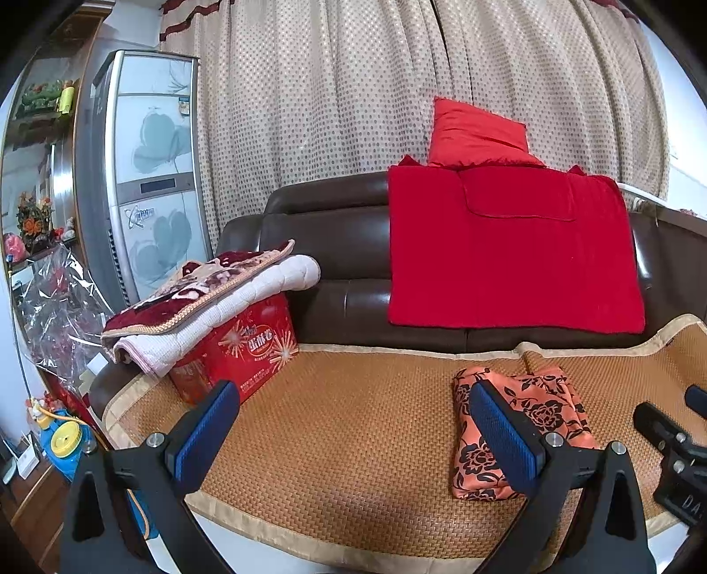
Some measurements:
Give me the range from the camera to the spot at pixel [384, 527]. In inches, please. Approx. 11 inches
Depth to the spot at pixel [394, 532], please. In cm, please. Approx. 26 centimeters
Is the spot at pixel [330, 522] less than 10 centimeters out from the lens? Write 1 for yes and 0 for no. 0
